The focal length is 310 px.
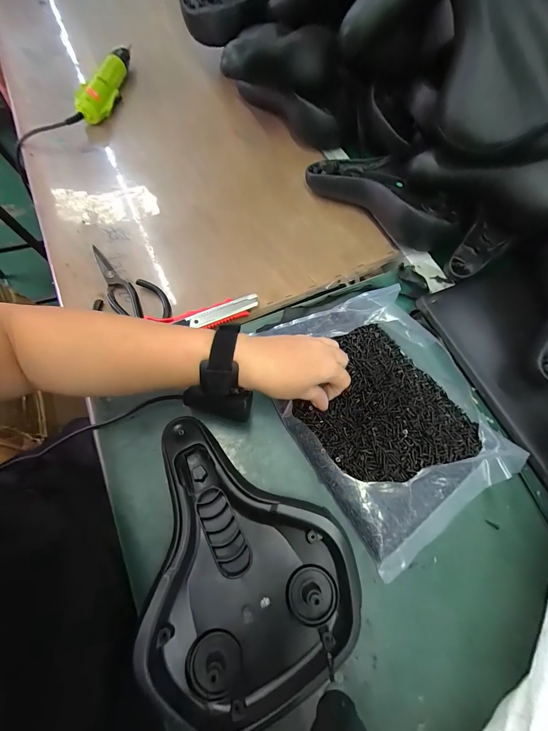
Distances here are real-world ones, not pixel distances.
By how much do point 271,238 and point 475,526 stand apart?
486 mm

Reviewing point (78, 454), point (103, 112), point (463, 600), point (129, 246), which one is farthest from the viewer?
point (103, 112)

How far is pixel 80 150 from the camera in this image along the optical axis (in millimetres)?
523

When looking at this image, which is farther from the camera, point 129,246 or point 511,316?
point 129,246

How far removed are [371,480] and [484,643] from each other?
175 millimetres

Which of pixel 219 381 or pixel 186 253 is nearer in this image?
pixel 219 381

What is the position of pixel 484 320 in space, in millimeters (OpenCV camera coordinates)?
(285, -61, 426)

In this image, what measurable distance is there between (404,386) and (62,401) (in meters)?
0.581

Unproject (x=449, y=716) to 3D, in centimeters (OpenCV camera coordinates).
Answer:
(15.5, 31.1, 27.8)

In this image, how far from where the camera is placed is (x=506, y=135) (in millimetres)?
402

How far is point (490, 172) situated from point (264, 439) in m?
0.489

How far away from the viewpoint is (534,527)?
0.345 m

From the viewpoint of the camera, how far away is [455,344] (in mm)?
432

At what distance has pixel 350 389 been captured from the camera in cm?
39.4

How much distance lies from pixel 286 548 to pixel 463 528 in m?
0.214

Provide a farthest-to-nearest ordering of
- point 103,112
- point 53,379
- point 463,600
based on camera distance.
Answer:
point 103,112 → point 463,600 → point 53,379

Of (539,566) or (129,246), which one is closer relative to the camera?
(539,566)

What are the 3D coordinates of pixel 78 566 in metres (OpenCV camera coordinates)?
(-0.183, 0.188, 0.293)

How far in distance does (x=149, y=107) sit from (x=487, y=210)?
77.9cm

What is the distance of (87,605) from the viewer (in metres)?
0.279

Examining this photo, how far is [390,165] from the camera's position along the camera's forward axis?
20.44 inches

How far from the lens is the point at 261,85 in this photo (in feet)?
1.805

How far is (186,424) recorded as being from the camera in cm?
33.7
